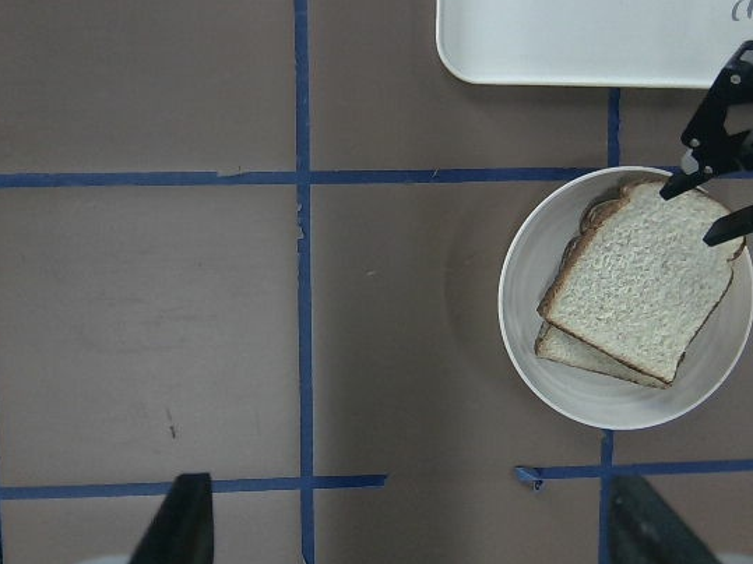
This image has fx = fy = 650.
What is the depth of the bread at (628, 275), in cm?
44.9
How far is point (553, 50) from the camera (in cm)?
48.8
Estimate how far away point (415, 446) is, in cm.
50.7
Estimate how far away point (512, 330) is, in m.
0.49
